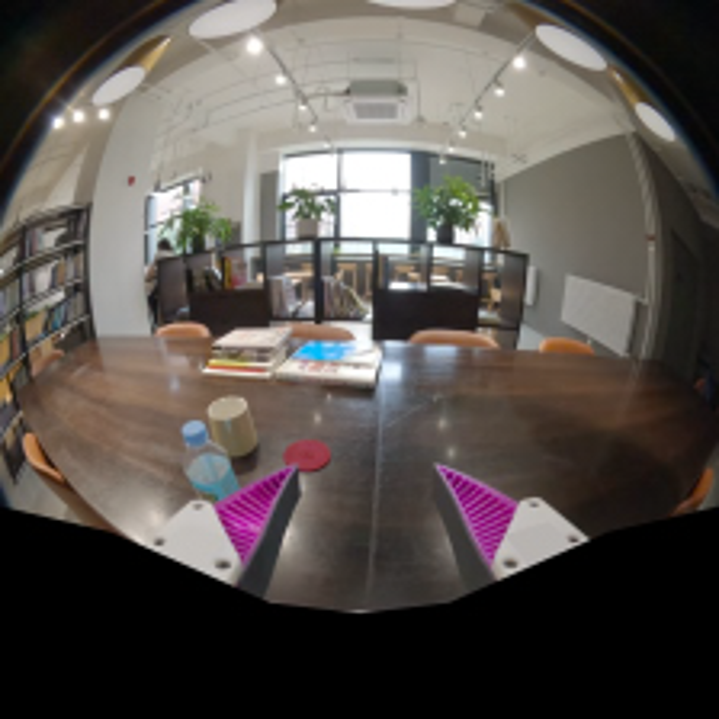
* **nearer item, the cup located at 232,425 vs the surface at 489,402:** cup located at 232,425
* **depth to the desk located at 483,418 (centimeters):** 60.8
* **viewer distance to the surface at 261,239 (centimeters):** 591.4
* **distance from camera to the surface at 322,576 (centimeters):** 26.9
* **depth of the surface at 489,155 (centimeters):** 446.5
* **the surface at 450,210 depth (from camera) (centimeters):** 171.0
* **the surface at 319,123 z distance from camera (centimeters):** 445.2
